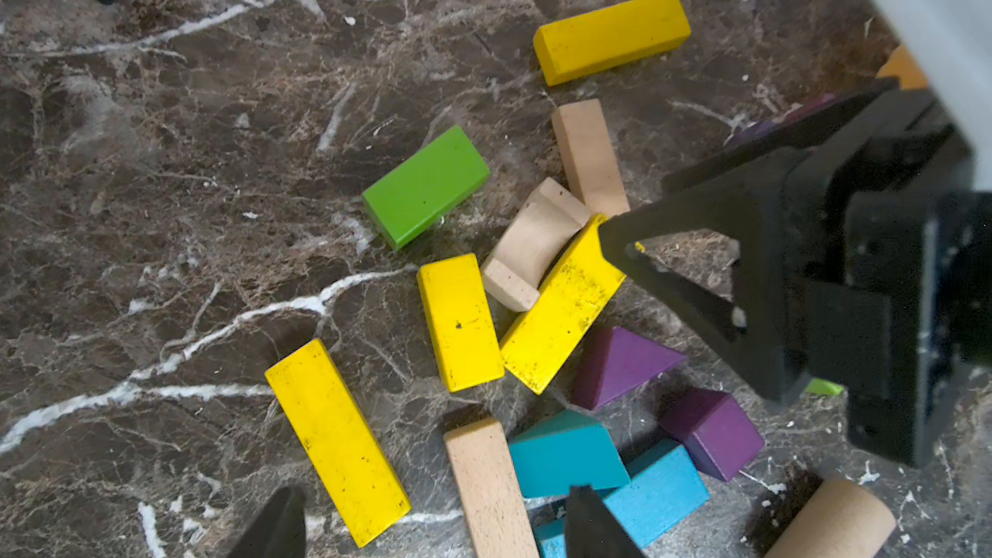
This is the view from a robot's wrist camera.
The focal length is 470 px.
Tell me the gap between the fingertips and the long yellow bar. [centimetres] 14 centimeters
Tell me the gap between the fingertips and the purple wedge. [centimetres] 16 centimeters
